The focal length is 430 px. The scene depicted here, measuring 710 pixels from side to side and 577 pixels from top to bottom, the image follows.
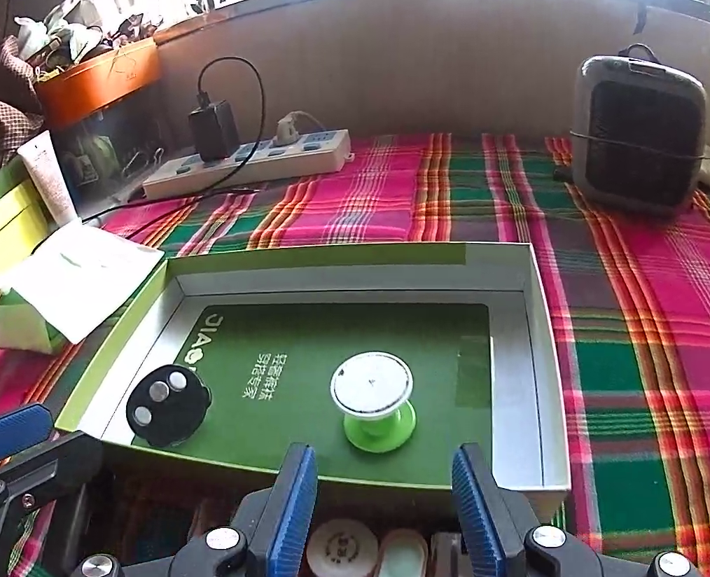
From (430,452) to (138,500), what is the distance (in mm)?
150

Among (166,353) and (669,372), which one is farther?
(166,353)

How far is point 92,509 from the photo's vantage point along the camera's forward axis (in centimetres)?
16.0

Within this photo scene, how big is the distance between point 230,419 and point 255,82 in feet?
1.80

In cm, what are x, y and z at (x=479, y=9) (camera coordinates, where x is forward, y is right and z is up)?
(44.1, 14.5, 35.6)

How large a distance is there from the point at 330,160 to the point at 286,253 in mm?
212

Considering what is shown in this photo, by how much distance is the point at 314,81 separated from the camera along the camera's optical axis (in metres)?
0.57

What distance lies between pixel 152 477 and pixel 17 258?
0.49m

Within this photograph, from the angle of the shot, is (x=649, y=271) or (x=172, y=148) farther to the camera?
(x=172, y=148)

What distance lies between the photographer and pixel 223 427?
20.8 cm

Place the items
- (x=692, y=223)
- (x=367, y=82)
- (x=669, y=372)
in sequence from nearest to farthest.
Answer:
1. (x=669, y=372)
2. (x=692, y=223)
3. (x=367, y=82)

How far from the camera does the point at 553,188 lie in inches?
14.59

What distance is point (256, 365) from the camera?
23.9 cm

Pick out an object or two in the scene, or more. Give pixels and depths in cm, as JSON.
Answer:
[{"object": "green box", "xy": [545, 369], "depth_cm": 18.1}, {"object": "white-topped green spool", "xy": [373, 393], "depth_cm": 17.1}, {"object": "black disc", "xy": [168, 405], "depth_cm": 20.2}]

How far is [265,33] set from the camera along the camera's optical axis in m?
0.55

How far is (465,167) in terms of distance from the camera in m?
0.42

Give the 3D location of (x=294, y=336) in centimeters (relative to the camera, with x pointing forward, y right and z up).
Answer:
(25.3, -3.6, -2.8)

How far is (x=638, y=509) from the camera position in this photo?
5.36 inches
